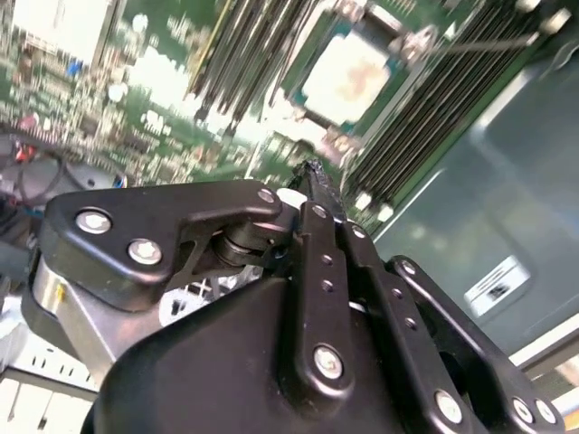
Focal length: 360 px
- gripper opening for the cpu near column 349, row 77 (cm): 4.3
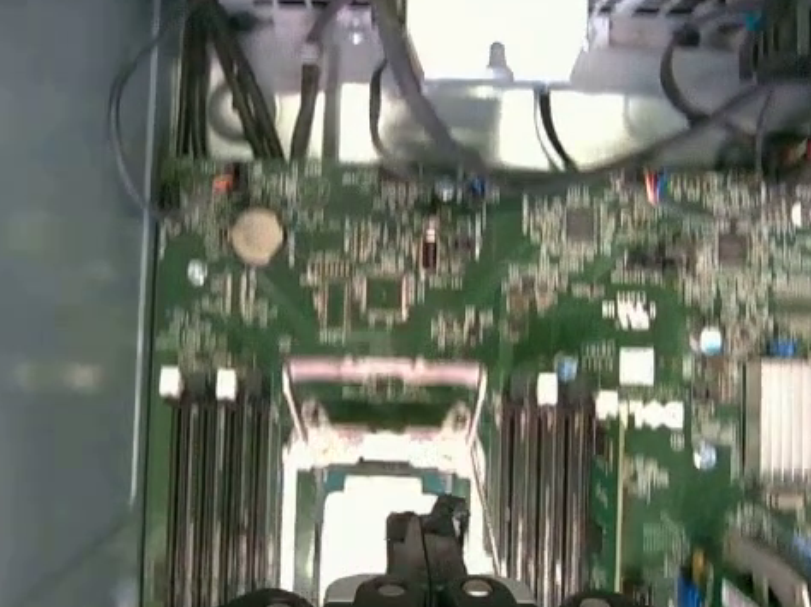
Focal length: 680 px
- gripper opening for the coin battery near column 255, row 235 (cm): 2.1
